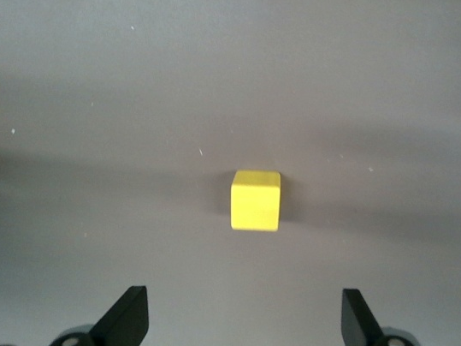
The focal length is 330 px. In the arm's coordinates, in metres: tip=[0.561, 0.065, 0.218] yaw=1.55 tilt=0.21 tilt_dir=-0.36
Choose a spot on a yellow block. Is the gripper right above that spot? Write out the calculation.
Yellow block: at (255, 187)
Going straight down, the gripper lands at: (271, 167)
Offset right in the image ~ -0.014 m
Offset up in the image ~ -0.006 m
Image right, in the arm's axes = (cos(yaw), sin(yaw)) = (cos(1.55), sin(1.55)) = (0.021, 1.000)
Image up, in the arm's axes = (-sin(yaw), cos(yaw)) = (-1.000, 0.021)
Move = offset right * image right + offset up * image up = -0.014 * (0.021, 1.000) + (-0.006) * (-1.000, 0.021) = (0.006, -0.014) m
New position = tip + move = (0.561, 0.065) + (0.006, -0.014) = (0.567, 0.051) m
Length of the move = sqrt(0.006**2 + (-0.014)**2) = 0.015 m
Lined up (within 0.02 m)? 0.015 < 0.02, so yes
